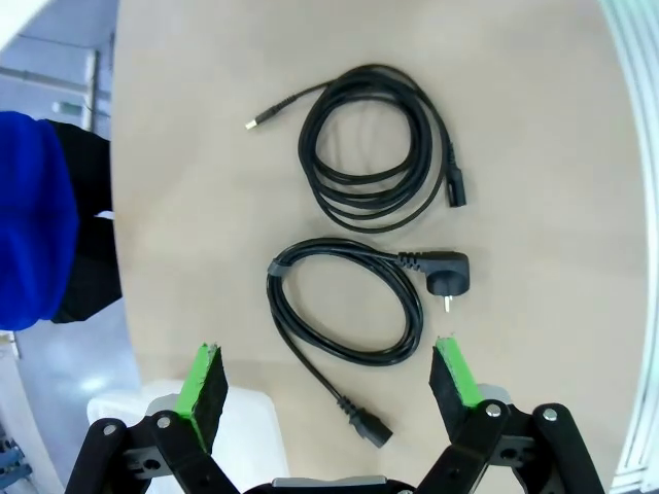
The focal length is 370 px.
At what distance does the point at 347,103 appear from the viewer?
32.8cm

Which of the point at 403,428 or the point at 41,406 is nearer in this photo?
the point at 403,428

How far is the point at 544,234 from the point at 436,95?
0.511 feet

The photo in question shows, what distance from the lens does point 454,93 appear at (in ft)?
0.98

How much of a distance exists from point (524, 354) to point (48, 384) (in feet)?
9.69

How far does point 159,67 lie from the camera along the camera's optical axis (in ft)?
1.28

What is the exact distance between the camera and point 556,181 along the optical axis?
0.28 metres

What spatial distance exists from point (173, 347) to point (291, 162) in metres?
0.26

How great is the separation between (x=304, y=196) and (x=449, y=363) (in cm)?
25.7

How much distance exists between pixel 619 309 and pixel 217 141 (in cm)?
43.6

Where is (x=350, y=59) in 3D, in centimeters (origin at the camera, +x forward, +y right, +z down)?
(32.3, 2.1, -18.6)

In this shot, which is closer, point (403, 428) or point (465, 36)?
point (465, 36)

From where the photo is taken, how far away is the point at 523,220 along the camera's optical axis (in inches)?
11.49

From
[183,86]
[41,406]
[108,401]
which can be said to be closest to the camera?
[108,401]

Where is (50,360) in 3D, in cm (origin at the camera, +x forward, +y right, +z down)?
(199.3, -191.2, 73.8)

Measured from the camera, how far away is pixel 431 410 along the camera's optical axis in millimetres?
332

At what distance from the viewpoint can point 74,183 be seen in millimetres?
578

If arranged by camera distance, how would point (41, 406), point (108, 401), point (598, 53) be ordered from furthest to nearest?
point (41, 406)
point (108, 401)
point (598, 53)

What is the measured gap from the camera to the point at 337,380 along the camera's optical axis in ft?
1.17

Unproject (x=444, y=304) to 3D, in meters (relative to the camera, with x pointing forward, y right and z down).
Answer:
(0.318, 0.103, 0.045)

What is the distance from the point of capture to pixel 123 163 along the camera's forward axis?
16.48 inches
